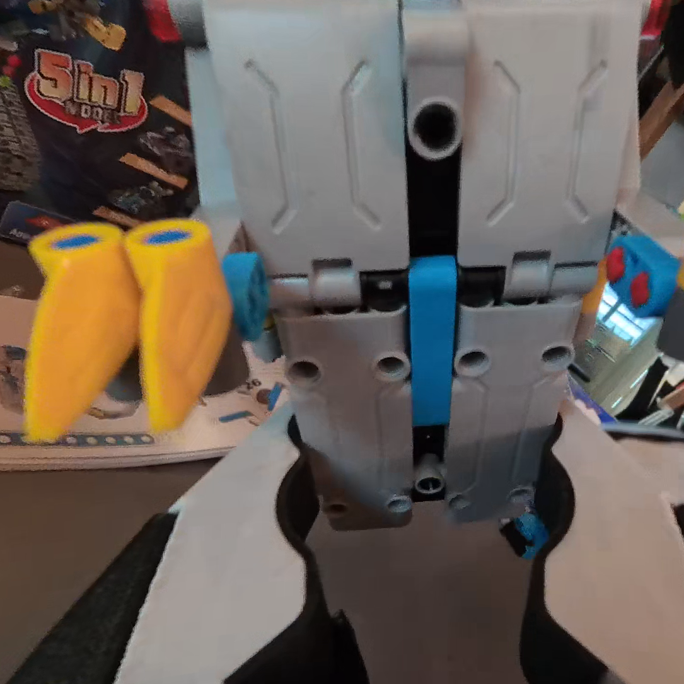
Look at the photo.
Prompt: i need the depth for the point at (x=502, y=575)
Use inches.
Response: The camera is 14in from the point at (x=502, y=575).

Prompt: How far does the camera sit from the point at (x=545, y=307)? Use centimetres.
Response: Its depth is about 9cm.

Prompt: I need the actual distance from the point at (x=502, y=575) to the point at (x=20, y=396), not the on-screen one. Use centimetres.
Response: About 32cm, straight-line.

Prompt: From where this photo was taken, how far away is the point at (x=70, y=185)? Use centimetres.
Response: The camera is 39cm from the point at (x=70, y=185).

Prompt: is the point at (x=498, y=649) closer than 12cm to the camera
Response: No

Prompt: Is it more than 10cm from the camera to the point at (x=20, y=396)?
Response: Yes

